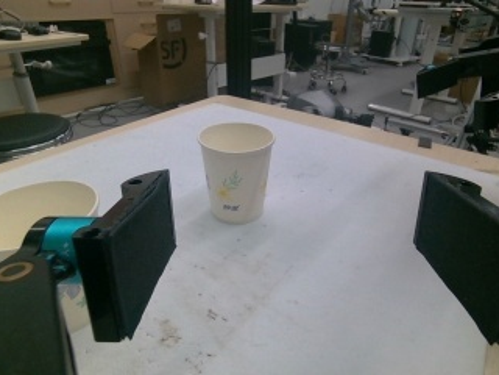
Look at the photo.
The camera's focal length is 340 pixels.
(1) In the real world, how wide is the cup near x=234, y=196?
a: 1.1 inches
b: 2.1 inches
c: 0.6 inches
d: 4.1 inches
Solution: b
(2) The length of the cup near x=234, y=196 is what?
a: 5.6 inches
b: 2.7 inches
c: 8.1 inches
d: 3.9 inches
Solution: d
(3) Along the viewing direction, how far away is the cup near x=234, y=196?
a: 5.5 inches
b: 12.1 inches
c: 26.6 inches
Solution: b
